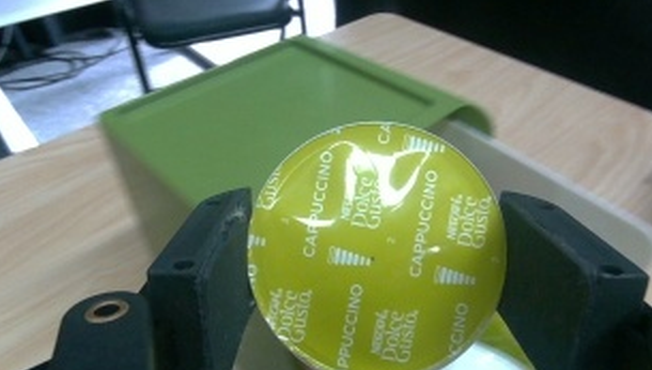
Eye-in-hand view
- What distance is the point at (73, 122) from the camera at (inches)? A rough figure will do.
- Roughly 60 in.
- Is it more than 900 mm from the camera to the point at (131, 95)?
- yes
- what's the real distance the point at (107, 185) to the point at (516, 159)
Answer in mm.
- About 313 mm, straight-line.
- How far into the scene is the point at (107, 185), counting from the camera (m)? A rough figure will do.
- I'd estimate 0.38 m.
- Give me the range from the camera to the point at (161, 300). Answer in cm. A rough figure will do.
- Looks like 7 cm.
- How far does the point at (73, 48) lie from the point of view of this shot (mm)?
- About 1926 mm.
